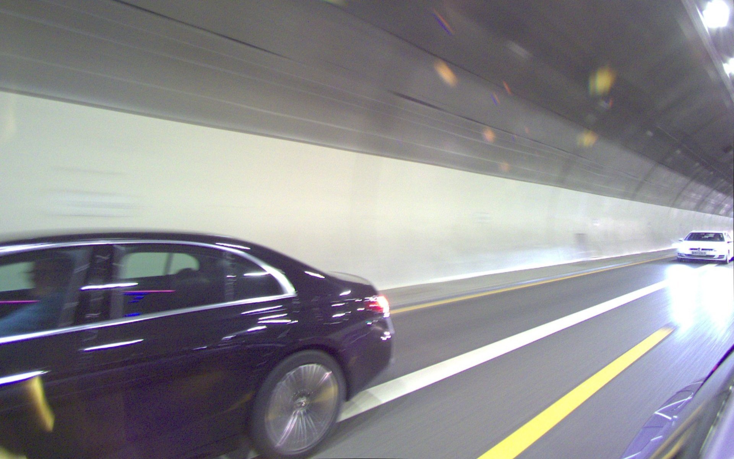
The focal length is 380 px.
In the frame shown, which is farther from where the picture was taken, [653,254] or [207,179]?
[653,254]

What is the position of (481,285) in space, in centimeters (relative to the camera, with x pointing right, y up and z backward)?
(292, -142, -924)

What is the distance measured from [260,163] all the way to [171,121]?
5.23ft

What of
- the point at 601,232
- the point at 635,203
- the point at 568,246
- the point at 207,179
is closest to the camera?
the point at 207,179

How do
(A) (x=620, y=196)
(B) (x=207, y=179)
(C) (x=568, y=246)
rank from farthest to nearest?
(A) (x=620, y=196) > (C) (x=568, y=246) > (B) (x=207, y=179)

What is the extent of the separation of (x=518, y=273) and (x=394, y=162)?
553 centimetres

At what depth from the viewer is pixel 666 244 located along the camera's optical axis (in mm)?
26244

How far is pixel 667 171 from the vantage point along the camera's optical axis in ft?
73.4

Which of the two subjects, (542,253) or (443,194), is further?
(542,253)

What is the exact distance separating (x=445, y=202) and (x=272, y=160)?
5.33m

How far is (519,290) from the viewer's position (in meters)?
8.99

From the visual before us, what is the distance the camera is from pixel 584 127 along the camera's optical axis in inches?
528

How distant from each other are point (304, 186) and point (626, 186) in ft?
63.3

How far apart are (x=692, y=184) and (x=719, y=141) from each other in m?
6.16

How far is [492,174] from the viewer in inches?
462

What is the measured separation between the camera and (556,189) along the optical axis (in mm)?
14771

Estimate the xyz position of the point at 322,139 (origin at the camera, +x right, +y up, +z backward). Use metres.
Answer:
(-0.79, 1.64, -7.55)

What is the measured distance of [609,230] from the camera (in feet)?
63.3

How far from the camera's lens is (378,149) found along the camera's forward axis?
28.0 ft

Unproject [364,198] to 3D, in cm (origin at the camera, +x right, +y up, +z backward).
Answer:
(6, 58, -863)

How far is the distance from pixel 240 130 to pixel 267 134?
1.60ft

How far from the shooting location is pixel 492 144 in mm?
11029

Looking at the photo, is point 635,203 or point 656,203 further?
point 656,203
